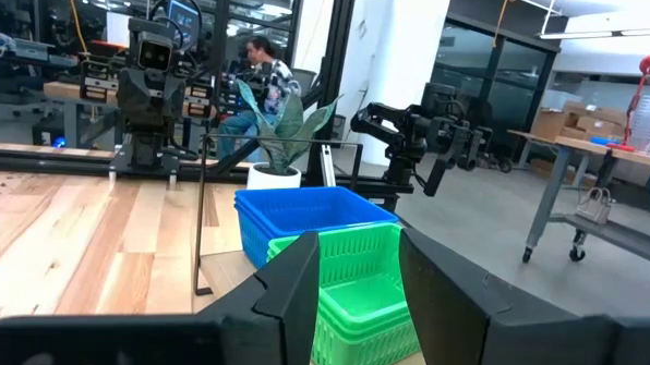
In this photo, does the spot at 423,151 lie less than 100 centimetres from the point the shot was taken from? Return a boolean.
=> True
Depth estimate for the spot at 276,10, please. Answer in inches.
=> I'd say 138.2 inches.
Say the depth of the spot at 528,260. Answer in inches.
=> It's roughly 104.5 inches from the lens.
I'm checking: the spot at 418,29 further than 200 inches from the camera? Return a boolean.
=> False
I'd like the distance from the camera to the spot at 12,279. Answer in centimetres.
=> Somewhere near 36.8 centimetres.
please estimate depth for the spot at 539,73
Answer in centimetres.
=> Around 482.1 centimetres.
